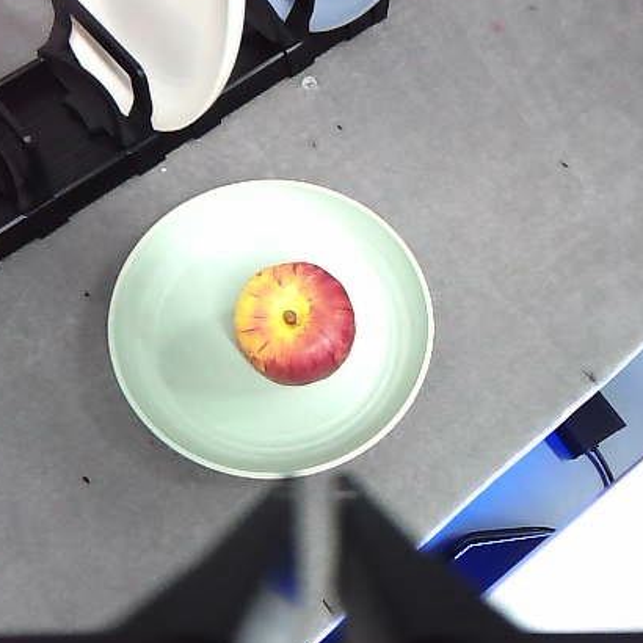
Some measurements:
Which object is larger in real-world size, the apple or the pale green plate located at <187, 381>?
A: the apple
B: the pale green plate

B

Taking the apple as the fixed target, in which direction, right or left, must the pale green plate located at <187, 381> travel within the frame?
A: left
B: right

B

